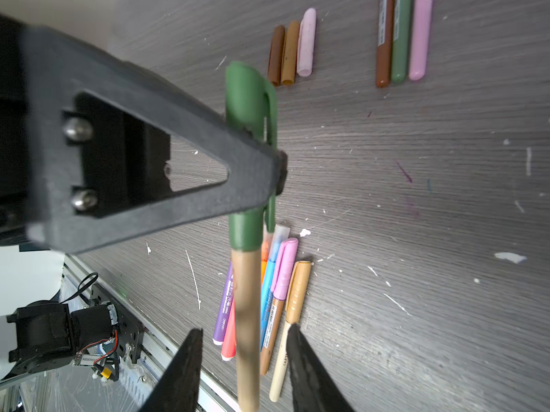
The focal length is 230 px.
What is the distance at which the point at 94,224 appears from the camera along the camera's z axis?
69 mm

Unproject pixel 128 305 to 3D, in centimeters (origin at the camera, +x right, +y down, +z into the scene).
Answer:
(-26.6, 17.0, 38.7)

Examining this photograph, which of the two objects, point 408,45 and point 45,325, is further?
point 45,325

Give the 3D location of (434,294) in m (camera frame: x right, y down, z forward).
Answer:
(0.113, 0.060, 0.181)

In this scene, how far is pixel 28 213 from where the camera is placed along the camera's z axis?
0.068m

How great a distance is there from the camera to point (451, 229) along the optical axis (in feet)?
0.590

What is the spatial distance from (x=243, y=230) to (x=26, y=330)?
0.412 meters

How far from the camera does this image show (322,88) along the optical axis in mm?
234

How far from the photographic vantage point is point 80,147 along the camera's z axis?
0.065 m

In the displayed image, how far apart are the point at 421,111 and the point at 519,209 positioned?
0.086m

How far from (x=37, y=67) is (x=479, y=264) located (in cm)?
24.3

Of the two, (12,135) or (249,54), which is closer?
(12,135)

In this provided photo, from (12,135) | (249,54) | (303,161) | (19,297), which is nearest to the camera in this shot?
(12,135)

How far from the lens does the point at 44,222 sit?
0.221ft

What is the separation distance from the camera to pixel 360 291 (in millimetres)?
205

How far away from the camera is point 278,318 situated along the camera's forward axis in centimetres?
23.0

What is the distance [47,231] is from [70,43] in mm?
55

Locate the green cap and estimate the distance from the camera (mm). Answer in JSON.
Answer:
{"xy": [247, 100], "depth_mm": 70}
